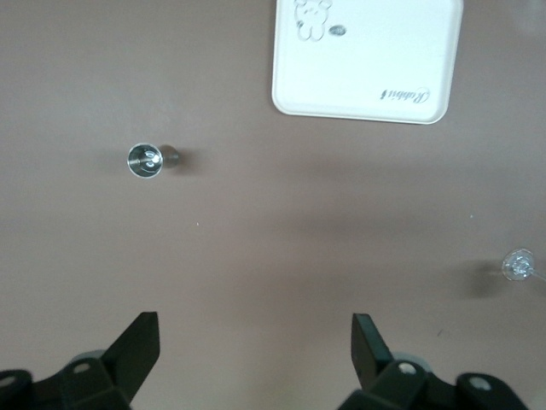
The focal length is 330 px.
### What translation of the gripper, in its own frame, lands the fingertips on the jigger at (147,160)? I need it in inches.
6.7in to the left; 4.1in up; 12.0in forward

